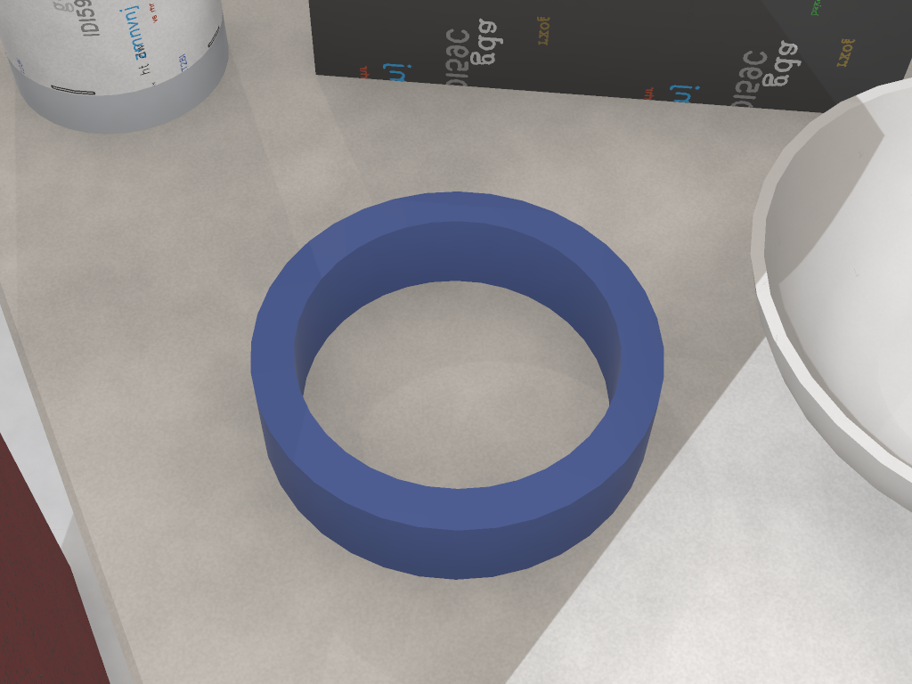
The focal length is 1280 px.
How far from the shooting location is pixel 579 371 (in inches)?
12.68

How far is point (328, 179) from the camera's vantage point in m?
0.359

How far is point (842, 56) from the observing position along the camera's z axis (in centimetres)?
35.9

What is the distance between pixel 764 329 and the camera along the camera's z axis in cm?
28.2

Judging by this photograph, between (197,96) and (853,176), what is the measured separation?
0.185 m

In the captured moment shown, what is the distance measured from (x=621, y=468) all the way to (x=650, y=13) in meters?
0.140

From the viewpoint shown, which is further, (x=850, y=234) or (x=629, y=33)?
(x=629, y=33)

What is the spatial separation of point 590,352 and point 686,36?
0.099 m

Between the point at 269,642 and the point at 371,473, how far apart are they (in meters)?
0.044

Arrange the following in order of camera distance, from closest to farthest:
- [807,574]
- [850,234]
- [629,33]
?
[807,574] < [850,234] < [629,33]

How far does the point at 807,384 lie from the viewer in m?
0.264

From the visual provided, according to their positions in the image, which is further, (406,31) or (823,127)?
(406,31)

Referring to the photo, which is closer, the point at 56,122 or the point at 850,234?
the point at 850,234

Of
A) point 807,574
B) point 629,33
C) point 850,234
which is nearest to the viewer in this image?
point 807,574

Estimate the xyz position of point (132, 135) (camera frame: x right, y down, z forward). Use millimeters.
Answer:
(-93, -59, 367)

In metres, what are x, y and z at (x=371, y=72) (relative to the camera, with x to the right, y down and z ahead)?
(-0.025, -0.080, 0.379)

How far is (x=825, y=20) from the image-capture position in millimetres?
349

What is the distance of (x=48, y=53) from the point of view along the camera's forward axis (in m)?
0.345

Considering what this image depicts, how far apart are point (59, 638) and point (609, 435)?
725mm

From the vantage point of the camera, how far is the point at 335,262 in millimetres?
310

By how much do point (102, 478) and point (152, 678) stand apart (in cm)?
5.2

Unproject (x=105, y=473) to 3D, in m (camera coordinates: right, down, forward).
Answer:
(-0.083, 0.031, 0.303)

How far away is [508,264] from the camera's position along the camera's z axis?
0.329 meters
